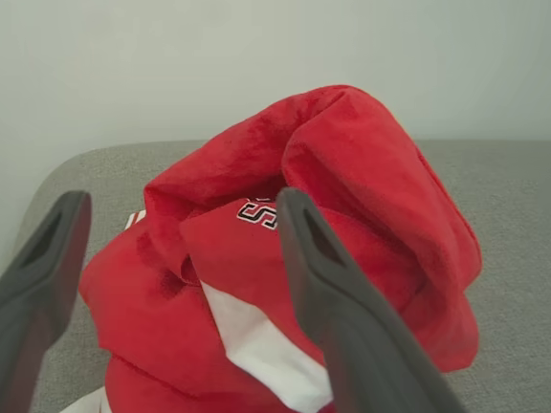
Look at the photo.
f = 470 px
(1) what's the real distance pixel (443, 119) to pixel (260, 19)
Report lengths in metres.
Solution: 0.273
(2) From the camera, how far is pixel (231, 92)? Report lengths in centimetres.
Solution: 53.1
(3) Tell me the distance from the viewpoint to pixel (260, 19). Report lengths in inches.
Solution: 19.1
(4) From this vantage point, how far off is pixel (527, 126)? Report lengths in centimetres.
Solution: 65.2
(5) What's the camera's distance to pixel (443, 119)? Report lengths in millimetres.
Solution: 616
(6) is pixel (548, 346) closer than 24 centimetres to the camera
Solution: No.
